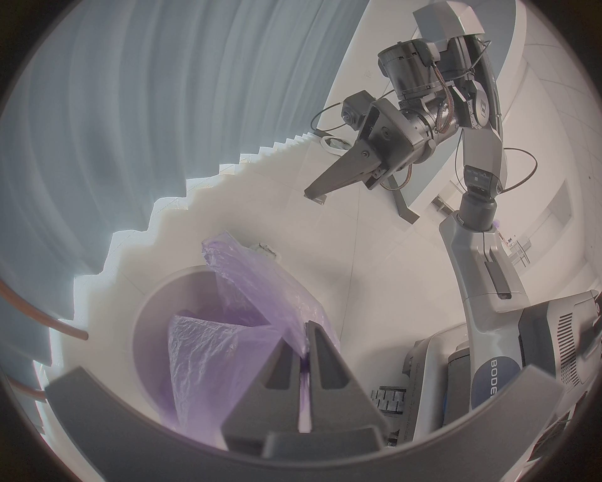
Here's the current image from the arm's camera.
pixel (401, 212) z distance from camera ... 113 cm
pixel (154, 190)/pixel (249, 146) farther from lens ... pixel (249, 146)
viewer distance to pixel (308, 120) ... 141 cm
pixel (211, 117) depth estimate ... 48 cm
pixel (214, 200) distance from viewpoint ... 64 cm
